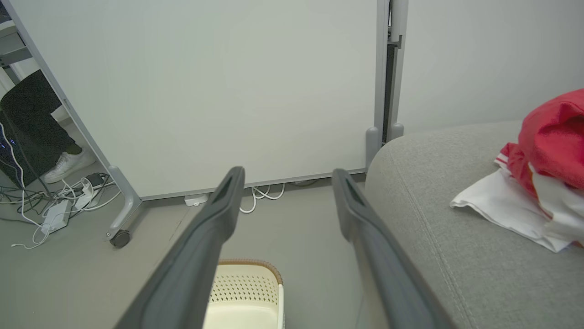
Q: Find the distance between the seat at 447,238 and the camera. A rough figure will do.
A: 10 inches
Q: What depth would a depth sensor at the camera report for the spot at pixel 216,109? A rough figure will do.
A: 27 inches
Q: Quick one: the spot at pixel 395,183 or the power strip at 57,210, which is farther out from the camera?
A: The power strip at 57,210
